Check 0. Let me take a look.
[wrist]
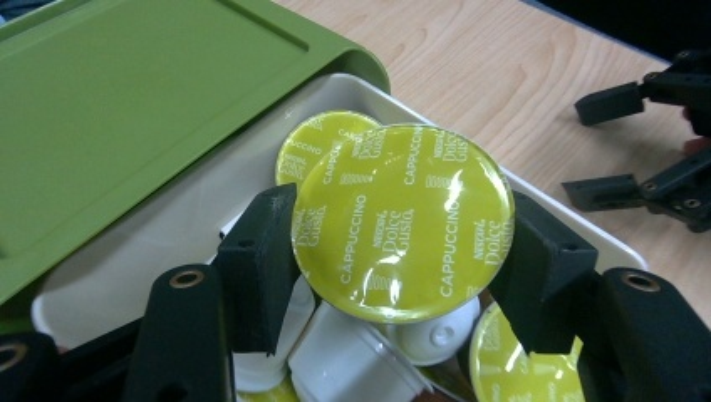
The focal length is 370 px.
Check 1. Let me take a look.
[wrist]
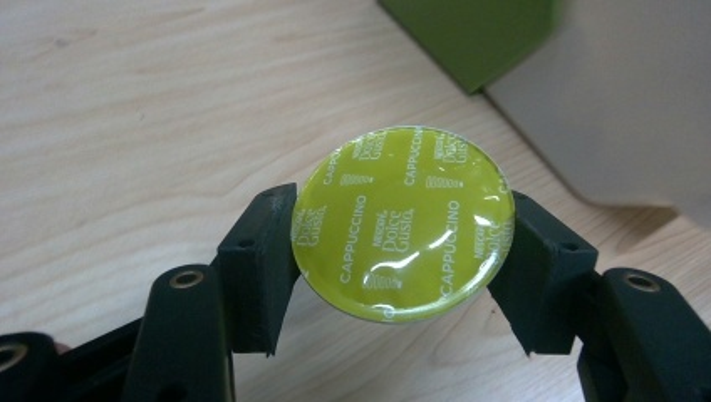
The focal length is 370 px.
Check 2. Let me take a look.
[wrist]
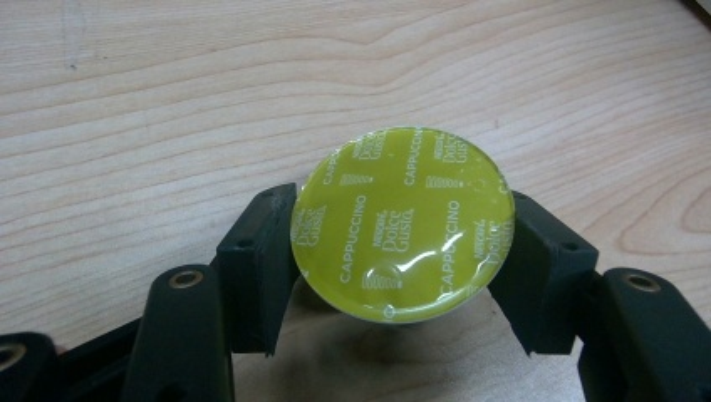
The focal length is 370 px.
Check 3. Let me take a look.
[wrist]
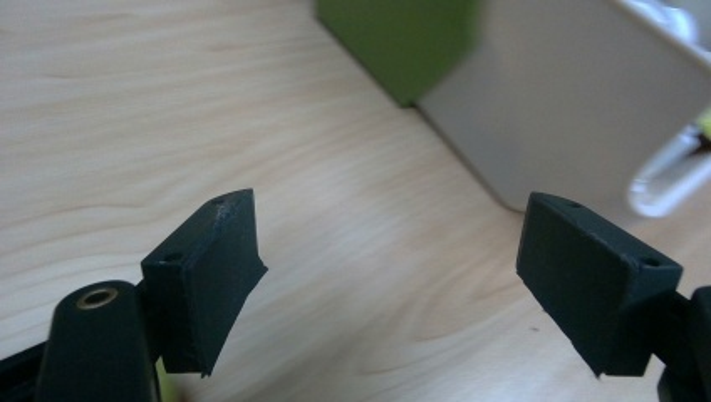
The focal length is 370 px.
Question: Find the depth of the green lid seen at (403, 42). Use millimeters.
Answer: 218

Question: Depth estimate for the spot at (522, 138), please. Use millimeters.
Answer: 184

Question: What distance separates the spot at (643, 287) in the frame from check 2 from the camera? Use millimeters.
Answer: 66

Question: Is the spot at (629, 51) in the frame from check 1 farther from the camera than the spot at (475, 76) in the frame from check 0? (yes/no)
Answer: no

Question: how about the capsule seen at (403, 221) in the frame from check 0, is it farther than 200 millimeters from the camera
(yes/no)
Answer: no

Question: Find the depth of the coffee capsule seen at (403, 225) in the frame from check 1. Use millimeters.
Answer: 83

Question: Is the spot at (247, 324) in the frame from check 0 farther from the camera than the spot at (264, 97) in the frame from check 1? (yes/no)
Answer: no

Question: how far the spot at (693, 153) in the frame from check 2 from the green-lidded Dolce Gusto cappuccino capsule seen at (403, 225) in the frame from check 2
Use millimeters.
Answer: 145

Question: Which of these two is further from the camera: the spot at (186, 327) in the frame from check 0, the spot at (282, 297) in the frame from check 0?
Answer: spot at (282, 297) in the frame from check 0

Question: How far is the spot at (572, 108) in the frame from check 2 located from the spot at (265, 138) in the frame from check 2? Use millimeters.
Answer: 128

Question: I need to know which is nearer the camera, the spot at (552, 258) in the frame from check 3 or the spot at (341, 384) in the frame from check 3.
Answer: spot at (552, 258) in the frame from check 3

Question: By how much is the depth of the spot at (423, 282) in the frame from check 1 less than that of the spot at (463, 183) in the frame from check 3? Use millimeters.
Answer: 142

